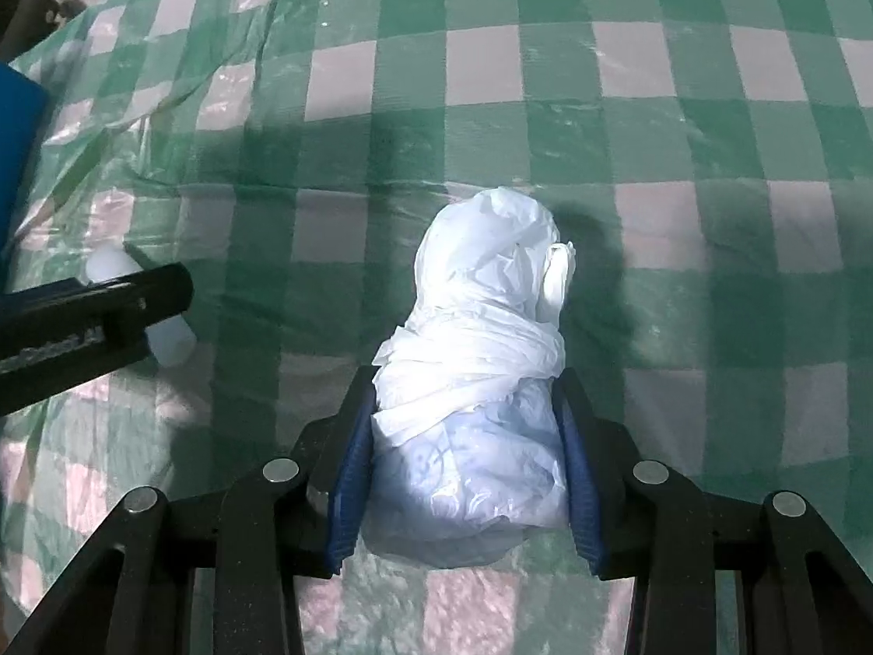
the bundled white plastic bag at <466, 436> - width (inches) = 1.4
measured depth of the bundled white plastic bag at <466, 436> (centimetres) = 8.4
